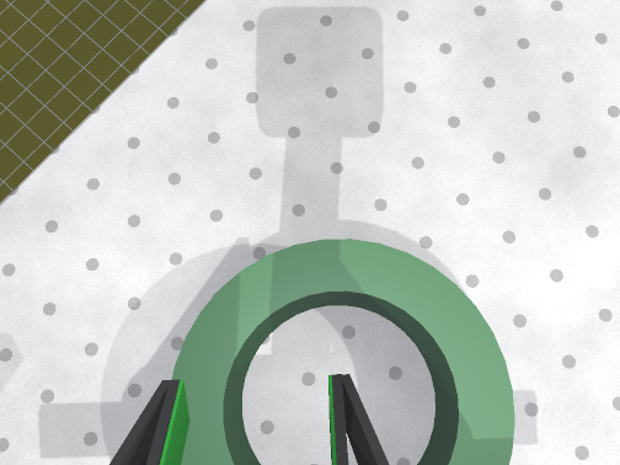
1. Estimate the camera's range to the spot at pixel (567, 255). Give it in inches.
From the lens, the spot at pixel (567, 255) is about 10.7 in away.
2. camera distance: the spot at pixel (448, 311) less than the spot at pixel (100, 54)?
yep
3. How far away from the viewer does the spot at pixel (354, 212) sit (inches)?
From the viewpoint of this photo, the spot at pixel (354, 212) is 10.9 in away.
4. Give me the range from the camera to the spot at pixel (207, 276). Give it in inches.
From where the picture was taken, the spot at pixel (207, 276) is about 10.8 in away.
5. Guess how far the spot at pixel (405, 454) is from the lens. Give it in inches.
The spot at pixel (405, 454) has a depth from the camera of 10.1 in.
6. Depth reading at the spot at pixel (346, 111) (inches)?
The camera sees the spot at pixel (346, 111) at a depth of 11.3 in.
